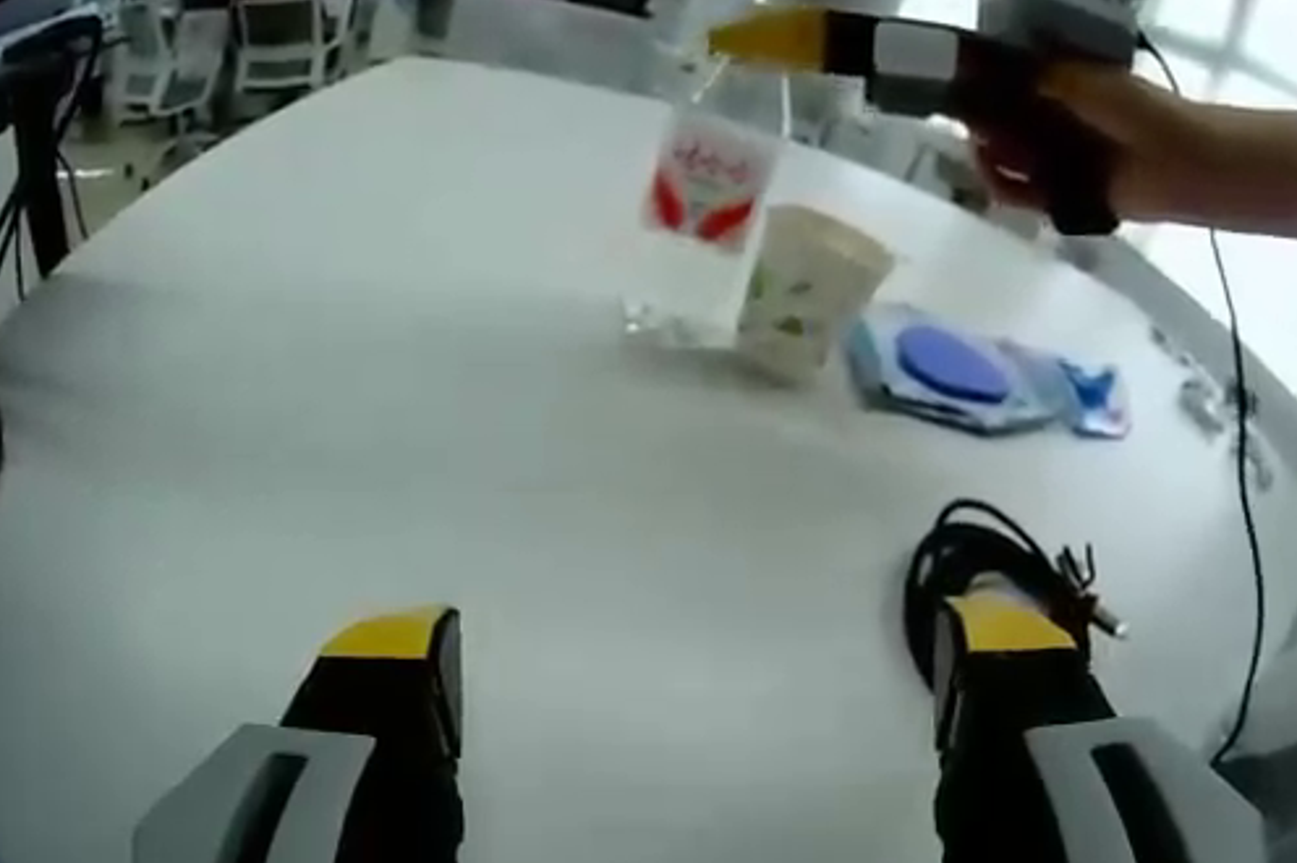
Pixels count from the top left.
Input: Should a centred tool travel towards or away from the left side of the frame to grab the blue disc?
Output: away from
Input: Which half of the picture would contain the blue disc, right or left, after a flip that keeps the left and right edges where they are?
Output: right
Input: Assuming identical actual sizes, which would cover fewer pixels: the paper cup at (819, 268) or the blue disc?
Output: the blue disc
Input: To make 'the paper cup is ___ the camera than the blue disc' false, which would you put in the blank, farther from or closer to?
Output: farther from
